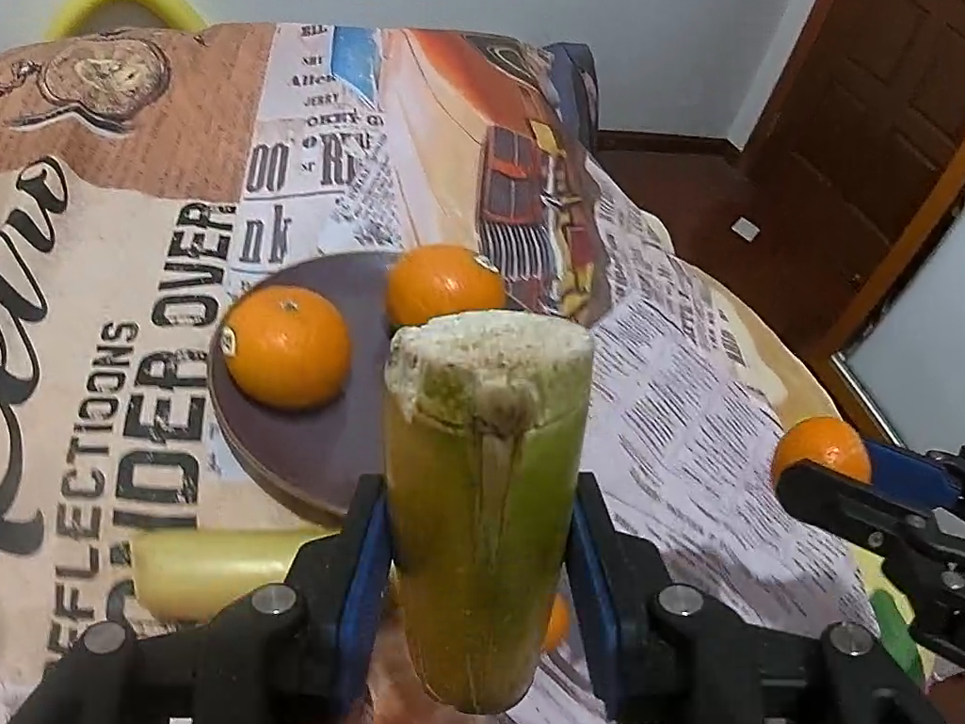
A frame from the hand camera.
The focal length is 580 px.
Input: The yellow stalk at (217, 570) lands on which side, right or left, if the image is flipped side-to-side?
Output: right
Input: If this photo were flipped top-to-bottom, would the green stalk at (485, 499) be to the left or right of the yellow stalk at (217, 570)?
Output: right
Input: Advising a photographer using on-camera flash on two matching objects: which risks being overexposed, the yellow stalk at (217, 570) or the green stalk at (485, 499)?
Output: the green stalk
